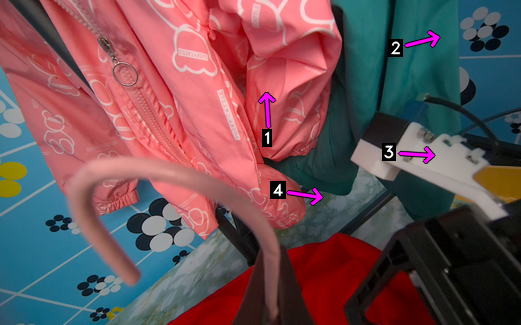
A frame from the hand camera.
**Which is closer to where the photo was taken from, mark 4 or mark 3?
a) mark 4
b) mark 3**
b

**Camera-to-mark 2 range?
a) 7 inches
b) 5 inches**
b

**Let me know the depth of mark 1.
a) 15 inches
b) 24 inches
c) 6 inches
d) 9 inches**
c

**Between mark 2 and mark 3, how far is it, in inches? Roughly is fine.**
3 inches

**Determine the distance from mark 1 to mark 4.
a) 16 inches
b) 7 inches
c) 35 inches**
a

